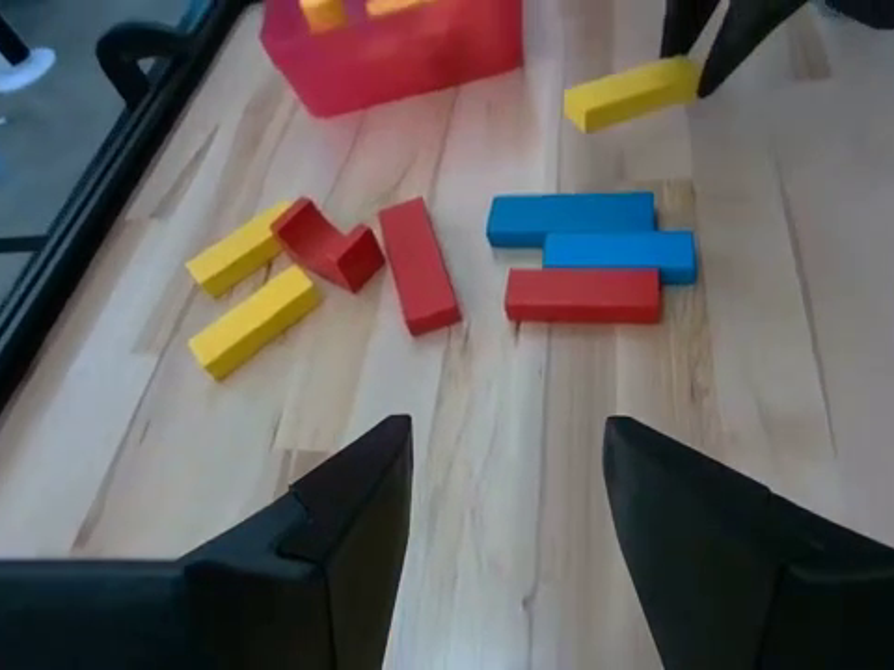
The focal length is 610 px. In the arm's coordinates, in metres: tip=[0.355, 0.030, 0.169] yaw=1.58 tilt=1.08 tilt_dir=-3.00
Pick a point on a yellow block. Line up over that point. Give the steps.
Yellow block: pixel (252, 324)
Going straight down, the gripper lands at: (587, 656)
Offset right in the image ~ -0.159 m
Offset up in the image ~ 0.168 m
Image right, in the arm's axes = (cos(yaw), sin(yaw)) = (cos(1.58), sin(1.58)) = (-0.009, 1.000)
Image up, in the arm's axes = (-sin(yaw), cos(yaw)) = (-1.000, -0.009)
Move = offset right * image right + offset up * image up = -0.159 * (-0.009, 1.000) + 0.168 * (-1.000, -0.009) = (-0.167, -0.161) m
New position = tip + move = (0.355, 0.030) + (-0.167, -0.161) = (0.188, -0.131) m
Length of the move = sqrt((-0.167)**2 + (-0.161)**2) = 0.232 m
Lined up already (within 0.02 m)? 0.232 >= 0.02, so no
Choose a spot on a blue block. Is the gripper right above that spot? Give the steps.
Blue block: pixel (529, 216)
Going straight down, the gripper lands at: (587, 656)
Offset right in the image ~ 0.000 m
Offset up in the image ~ 0.215 m
Image right, in the arm's axes = (cos(yaw), sin(yaw)) = (cos(1.58), sin(1.58)) = (-0.009, 1.000)
Image up, in the arm's axes = (-sin(yaw), cos(yaw)) = (-1.000, -0.009)
Move = offset right * image right + offset up * image up = 0.000 * (-0.009, 1.000) + 0.215 * (-1.000, -0.009) = (-0.215, -0.002) m
New position = tip + move = (0.355, 0.030) + (-0.215, -0.002) = (0.140, 0.028) m
Length of the move = sqrt((-0.215)**2 + (-0.002)**2) = 0.215 m
Lined up (within 0.02 m)? 0.215 >= 0.02, so no
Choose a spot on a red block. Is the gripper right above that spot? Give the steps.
Red block: pixel (408, 235)
Going straight down, the gripper lands at: (587, 656)
Offset right in the image ~ -0.070 m
Offset up in the image ~ 0.217 m
Image right, in the arm's axes = (cos(yaw), sin(yaw)) = (cos(1.58), sin(1.58)) = (-0.009, 1.000)
Image up, in the arm's axes = (-sin(yaw), cos(yaw)) = (-1.000, -0.009)
Move = offset right * image right + offset up * image up = -0.070 * (-0.009, 1.000) + 0.217 * (-1.000, -0.009) = (-0.216, -0.072) m
New position = tip + move = (0.355, 0.030) + (-0.216, -0.072) = (0.139, -0.042) m
Length of the move = sqrt((-0.216)**2 + (-0.072)**2) = 0.228 m
Lined up (within 0.02 m)? 0.228 >= 0.02, so no
